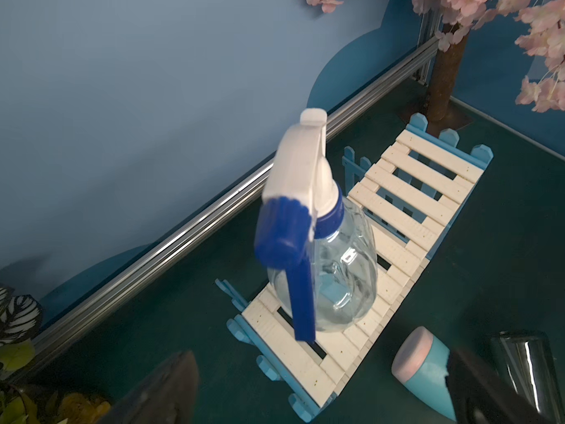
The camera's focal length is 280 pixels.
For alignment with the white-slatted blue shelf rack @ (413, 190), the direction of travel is right.
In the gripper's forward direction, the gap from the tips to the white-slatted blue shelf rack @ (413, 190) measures 21.1 cm.
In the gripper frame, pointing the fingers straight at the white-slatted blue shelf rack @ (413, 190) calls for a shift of 10.1 cm to the right and 5.0 cm down.
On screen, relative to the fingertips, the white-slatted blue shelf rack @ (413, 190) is higher.
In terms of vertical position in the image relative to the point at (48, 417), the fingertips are further up.
